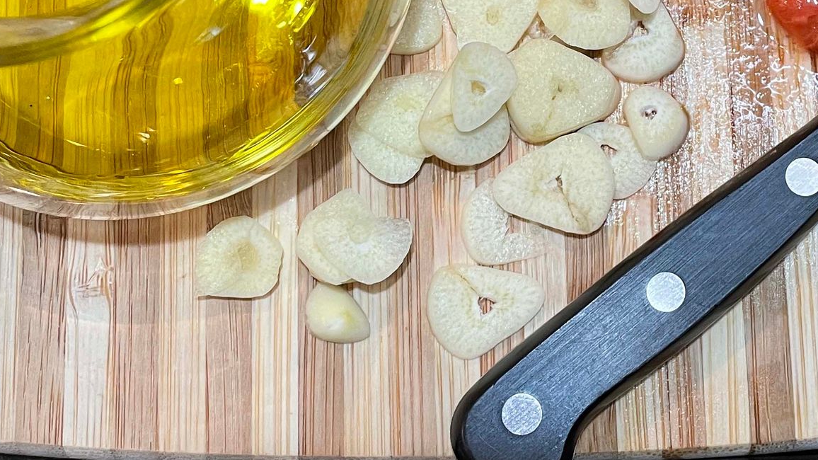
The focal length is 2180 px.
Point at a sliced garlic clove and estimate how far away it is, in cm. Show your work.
Location: (480, 307)
Edge pixels: (428, 318), (543, 294)
Size in pixels = sqrt((543 - 428)^2 + (318 - 294)^2) = 117 px
Physical size ≈ 2.1 cm
Depth = focal length * physical size / size in pixels = 2180 * 2.1 / 117 = 39.1 cm
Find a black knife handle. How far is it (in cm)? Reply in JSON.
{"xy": [656, 299], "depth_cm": 38.3}
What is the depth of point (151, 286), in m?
0.40
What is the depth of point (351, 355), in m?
0.40
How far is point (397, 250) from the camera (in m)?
0.40
